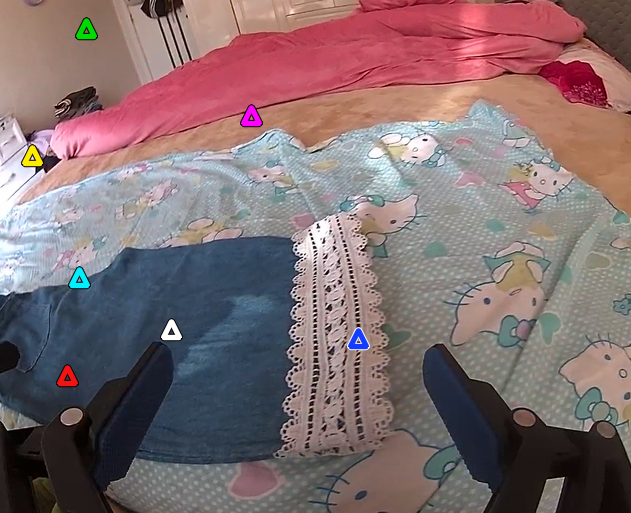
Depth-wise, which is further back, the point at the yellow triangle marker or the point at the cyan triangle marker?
the point at the yellow triangle marker
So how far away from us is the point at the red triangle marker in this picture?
9.6 in
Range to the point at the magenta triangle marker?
29.1 in
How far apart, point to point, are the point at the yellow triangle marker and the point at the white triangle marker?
78.9 in
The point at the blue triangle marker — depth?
8.4 in
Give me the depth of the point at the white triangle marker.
10.4 in
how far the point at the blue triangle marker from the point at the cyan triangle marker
15.7 in
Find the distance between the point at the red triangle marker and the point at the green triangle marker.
134.0 in
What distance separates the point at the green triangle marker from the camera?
78.1 in
